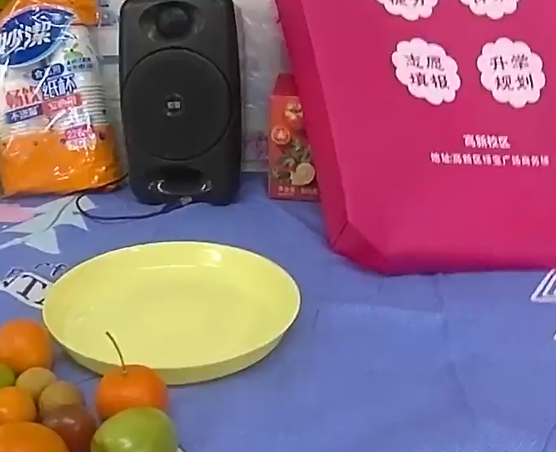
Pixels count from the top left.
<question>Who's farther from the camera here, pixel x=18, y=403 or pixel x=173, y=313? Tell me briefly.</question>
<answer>Looks like pixel x=173, y=313.</answer>
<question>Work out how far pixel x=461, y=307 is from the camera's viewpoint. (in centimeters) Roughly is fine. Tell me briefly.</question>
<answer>Around 47 cm.</answer>
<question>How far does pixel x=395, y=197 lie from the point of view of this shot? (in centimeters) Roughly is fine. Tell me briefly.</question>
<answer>52 cm, roughly.</answer>
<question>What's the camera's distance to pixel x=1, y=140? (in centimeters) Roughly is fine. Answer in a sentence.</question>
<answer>I'd estimate 68 cm.</answer>
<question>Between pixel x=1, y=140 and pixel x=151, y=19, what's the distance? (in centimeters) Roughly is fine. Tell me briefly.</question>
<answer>approx 24 cm</answer>
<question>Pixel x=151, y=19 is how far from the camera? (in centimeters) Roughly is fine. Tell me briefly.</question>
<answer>Around 62 cm.</answer>
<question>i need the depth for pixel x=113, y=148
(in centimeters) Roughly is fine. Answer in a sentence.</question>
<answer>The depth is 72 cm.</answer>
